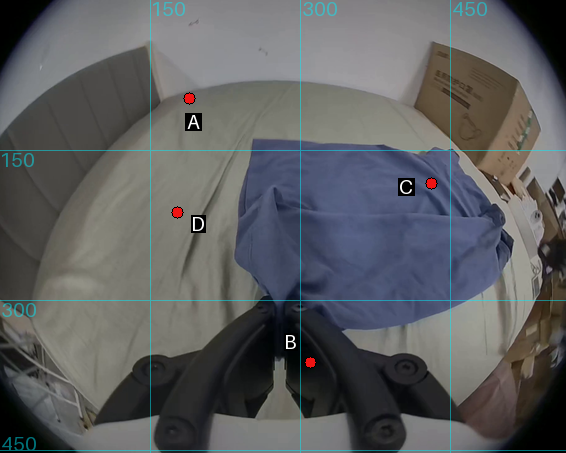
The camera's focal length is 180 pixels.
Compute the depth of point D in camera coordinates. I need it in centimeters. 22.7
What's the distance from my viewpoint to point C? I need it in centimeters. 26.9
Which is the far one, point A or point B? point A
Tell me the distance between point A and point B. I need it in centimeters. 90.7
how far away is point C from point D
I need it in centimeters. 46.0
